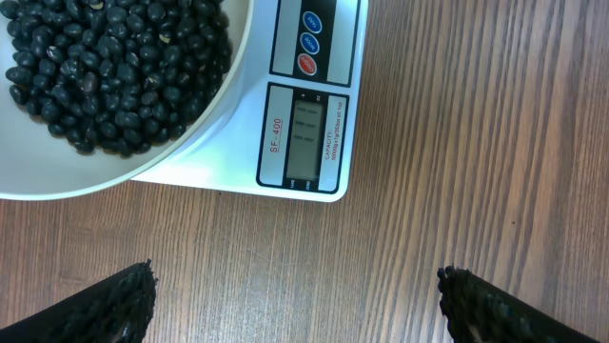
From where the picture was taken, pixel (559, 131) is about 23.1 centimeters away.
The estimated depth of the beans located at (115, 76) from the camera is 16.5 centimeters.
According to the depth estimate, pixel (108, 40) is 16.2 centimeters from the camera.
